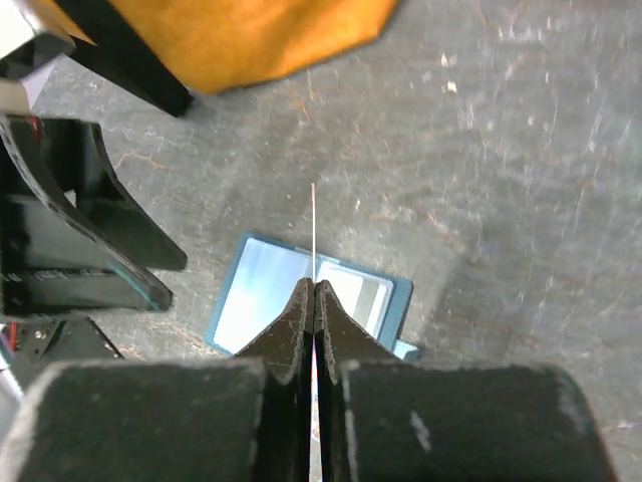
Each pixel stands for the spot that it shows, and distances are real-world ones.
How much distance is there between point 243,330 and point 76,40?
32.3 cm

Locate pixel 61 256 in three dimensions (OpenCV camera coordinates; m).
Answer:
(-0.131, 0.007, 0.197)

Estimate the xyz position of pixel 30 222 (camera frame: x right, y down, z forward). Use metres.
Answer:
(-0.140, -0.010, 0.189)

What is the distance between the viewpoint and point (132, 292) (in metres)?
0.210

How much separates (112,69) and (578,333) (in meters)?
0.463

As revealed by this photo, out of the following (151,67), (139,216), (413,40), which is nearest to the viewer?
(139,216)

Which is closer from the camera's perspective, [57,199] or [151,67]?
[57,199]

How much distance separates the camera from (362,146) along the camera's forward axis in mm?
320

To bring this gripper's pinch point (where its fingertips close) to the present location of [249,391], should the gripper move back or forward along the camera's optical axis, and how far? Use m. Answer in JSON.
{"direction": "back", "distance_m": 0.117}

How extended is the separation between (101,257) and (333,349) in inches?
6.56

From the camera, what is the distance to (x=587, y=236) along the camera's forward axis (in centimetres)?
23.6

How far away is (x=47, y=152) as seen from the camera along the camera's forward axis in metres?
0.237

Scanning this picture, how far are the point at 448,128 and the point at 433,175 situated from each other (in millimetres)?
38

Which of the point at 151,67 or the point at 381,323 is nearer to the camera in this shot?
the point at 381,323

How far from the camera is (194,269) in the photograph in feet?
1.222

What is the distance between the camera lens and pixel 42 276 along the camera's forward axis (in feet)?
0.645

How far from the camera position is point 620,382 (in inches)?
8.39

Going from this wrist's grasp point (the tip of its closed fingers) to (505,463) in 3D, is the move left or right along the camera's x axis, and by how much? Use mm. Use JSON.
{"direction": "right", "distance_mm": 16}

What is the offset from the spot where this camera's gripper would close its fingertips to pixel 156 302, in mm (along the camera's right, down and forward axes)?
(-87, 15, 65)

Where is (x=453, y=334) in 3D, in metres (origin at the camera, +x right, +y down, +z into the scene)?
(0.088, 0.060, 0.257)

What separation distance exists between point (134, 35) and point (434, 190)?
10.69 inches

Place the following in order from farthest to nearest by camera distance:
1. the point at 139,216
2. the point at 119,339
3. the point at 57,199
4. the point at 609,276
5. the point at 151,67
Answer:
the point at 119,339 → the point at 151,67 → the point at 139,216 → the point at 609,276 → the point at 57,199

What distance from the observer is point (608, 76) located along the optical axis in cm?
25.0

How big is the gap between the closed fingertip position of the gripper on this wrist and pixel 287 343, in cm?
6.3

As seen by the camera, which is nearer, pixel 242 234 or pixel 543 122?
pixel 543 122

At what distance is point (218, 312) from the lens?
34.0 centimetres

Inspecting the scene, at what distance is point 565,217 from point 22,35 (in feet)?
1.068
